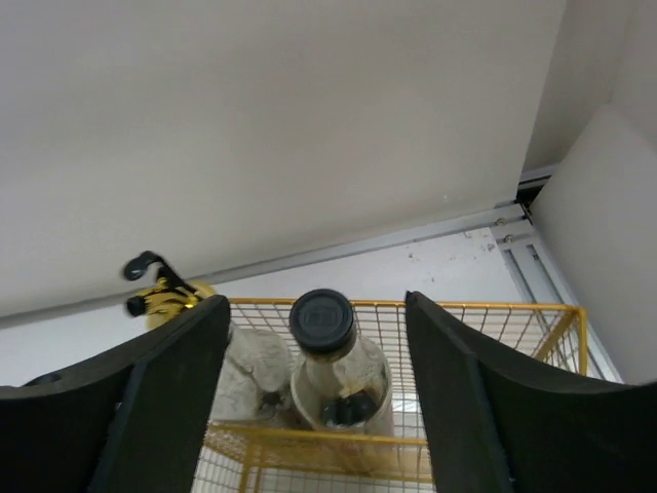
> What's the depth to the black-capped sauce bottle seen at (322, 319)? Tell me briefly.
Close to 19.0 centimetres.
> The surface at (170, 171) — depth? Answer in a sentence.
Its depth is about 44.5 centimetres.
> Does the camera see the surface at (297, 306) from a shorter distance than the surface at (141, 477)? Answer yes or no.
No.
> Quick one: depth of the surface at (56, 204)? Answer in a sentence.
The depth is 45.6 centimetres.
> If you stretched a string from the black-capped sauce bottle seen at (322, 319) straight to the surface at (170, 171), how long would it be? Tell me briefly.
Looks like 32.9 centimetres.
